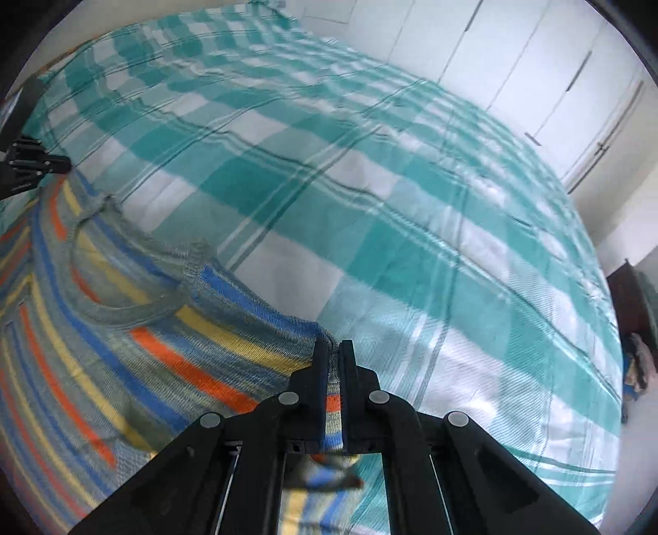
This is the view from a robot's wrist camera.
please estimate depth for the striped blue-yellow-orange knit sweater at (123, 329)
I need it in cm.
14.1 cm
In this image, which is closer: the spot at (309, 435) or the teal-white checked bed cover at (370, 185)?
the spot at (309, 435)
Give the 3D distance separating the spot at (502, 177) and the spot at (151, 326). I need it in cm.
63.7 cm
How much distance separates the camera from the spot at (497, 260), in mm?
271 mm
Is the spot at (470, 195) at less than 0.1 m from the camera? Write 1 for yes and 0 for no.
0
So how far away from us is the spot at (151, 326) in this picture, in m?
0.151 m
